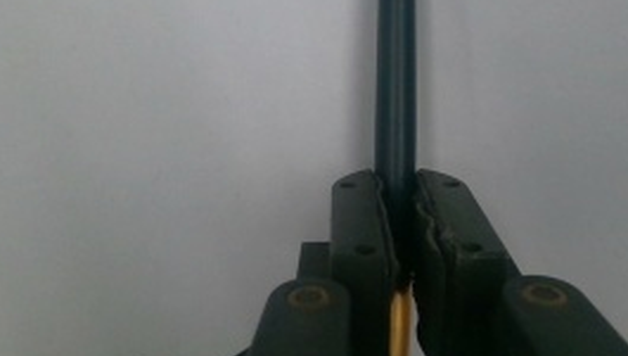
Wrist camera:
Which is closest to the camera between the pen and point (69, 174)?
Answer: The pen.
